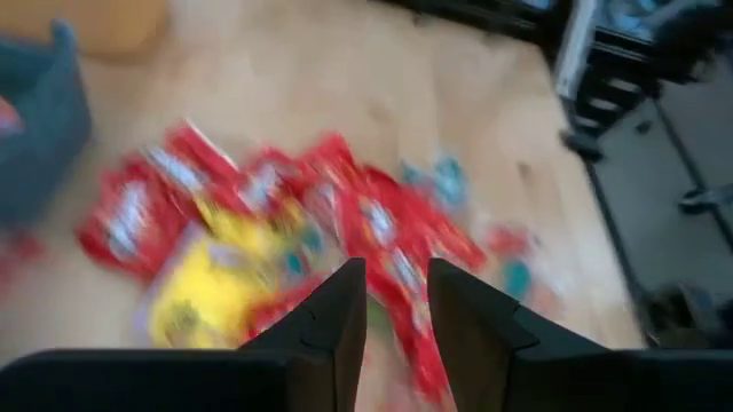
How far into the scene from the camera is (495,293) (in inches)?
3.20

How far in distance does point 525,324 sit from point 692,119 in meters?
3.356

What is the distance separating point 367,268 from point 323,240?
0.145ft

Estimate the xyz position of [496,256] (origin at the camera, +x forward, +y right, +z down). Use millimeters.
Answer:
(341, 117, 43)

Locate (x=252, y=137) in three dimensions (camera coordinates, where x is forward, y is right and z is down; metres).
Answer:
(0.344, -0.108, -0.067)

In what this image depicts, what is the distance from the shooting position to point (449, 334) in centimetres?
8.6

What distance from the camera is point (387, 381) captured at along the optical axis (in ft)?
0.865

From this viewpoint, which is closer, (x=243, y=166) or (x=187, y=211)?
(x=187, y=211)

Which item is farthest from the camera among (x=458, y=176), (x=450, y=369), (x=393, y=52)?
(x=393, y=52)

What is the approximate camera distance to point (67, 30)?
0.846 ft

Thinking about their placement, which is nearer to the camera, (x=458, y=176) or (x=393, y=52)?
(x=458, y=176)

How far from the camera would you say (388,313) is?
11.37 inches

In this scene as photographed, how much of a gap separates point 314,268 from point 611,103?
66.2cm

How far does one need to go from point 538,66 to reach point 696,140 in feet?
8.725

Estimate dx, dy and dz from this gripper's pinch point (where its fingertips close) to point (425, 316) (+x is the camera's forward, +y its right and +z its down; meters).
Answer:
(0.158, 0.030, 0.058)

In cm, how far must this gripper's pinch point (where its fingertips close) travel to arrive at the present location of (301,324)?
4.9

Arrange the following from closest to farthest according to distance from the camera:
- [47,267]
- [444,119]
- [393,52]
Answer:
[47,267] < [444,119] < [393,52]

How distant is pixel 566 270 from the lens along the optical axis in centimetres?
35.7

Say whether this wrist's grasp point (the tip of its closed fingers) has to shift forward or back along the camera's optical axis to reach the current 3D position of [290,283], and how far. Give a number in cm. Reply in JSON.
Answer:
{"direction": "forward", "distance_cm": 16.7}

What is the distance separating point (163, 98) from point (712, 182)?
2899 mm

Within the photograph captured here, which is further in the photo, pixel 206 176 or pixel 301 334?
pixel 206 176

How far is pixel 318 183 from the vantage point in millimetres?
314

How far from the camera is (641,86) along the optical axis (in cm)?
64.6

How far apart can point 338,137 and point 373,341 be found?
0.179 metres

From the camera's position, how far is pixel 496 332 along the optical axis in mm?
64

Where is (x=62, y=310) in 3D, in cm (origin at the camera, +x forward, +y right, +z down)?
(23.6, -19.7, 6.5)

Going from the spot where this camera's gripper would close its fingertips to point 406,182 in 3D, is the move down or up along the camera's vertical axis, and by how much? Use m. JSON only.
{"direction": "up", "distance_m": 0.045}
